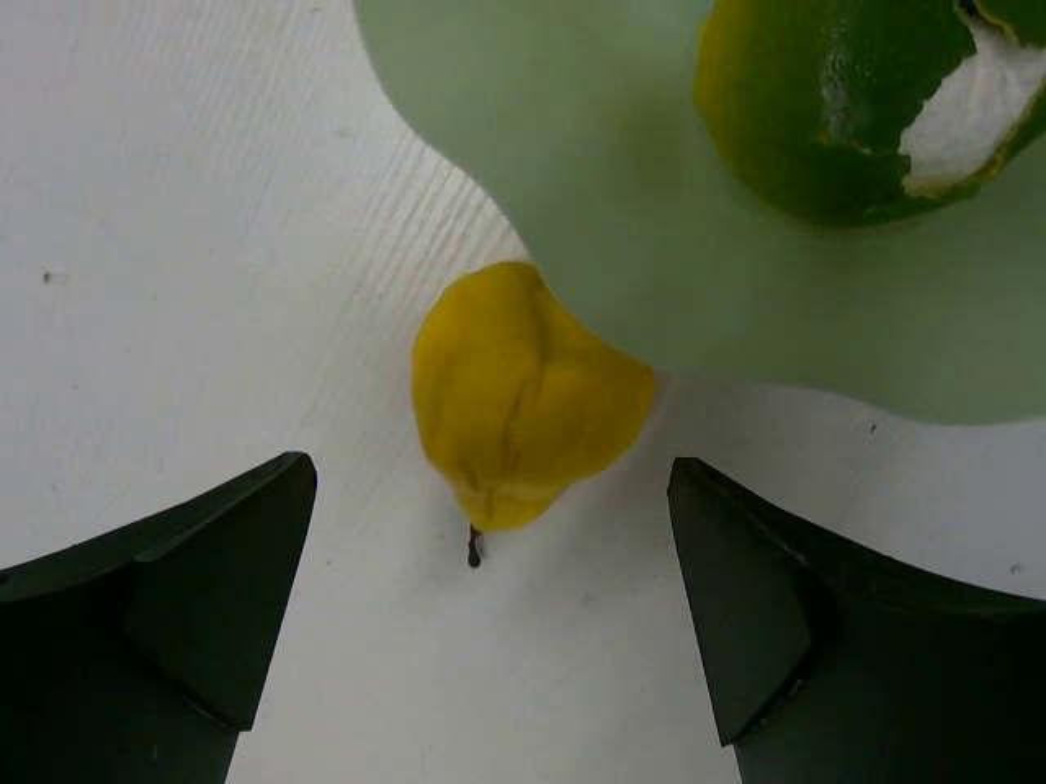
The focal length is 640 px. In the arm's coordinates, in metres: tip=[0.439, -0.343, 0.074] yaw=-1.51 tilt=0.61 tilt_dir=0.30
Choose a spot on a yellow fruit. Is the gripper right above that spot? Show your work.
Yellow fruit: pixel (528, 404)
Where the gripper would land: (488, 468)
Error right in the image ≈ 0.009 m
Error up in the image ≈ 0.016 m
Image right, in the arm's axes = (cos(yaw), sin(yaw)) = (cos(-1.51), sin(-1.51)) = (0.061, -0.998)
Image up, in the arm's axes = (-sin(yaw), cos(yaw)) = (0.998, 0.061)
Move = error right * image right + error up * image up = 0.009 * (0.061, -0.998) + 0.016 * (0.998, 0.061) = (0.017, -0.008) m
Goal = tip + move = (0.439, -0.343) + (0.017, -0.008) = (0.456, -0.351) m
Distance to move = sqrt(0.017^2 + (-0.008)^2) = 0.019 m
Lined up (within 0.02 m)? 0.019 < 0.02, so yes
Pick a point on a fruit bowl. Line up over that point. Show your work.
Fruit bowl: pixel (558, 102)
Where the gripper would land: (488, 468)
Error right in the image ≈ 0.013 m
Error up in the image ≈ 0.080 m
Image right, in the arm's axes = (cos(yaw), sin(yaw)) = (cos(-1.51), sin(-1.51)) = (0.061, -0.998)
Image up, in the arm's axes = (-sin(yaw), cos(yaw)) = (0.998, 0.061)
Move = error right * image right + error up * image up = 0.013 * (0.061, -0.998) + 0.080 * (0.998, 0.061) = (0.081, -0.008) m
Goal = tip + move = (0.439, -0.343) + (0.081, -0.008) = (0.520, -0.351) m
Distance to move = sqrt(0.081^2 + (-0.008)^2) = 0.081 m
Lined up already (within 0.02 m)? 0.081 >= 0.02, so no
